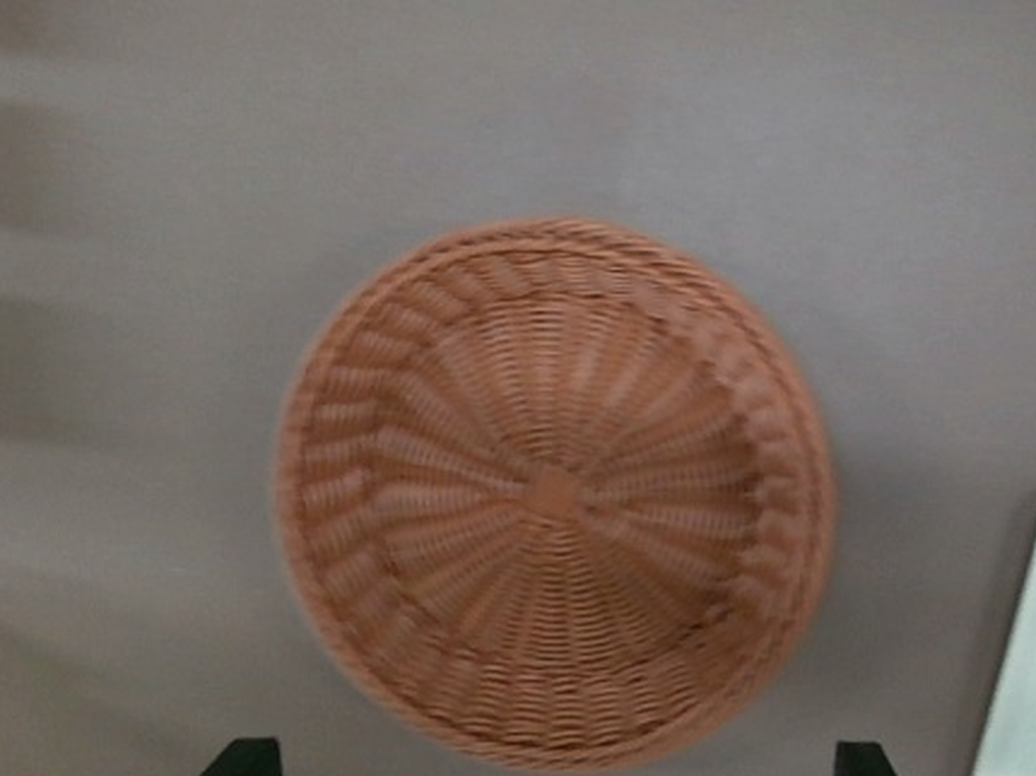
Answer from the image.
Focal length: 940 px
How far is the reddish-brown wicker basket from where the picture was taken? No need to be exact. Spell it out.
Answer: fifty-two centimetres
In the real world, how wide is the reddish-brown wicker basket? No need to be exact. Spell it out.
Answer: twenty-nine centimetres
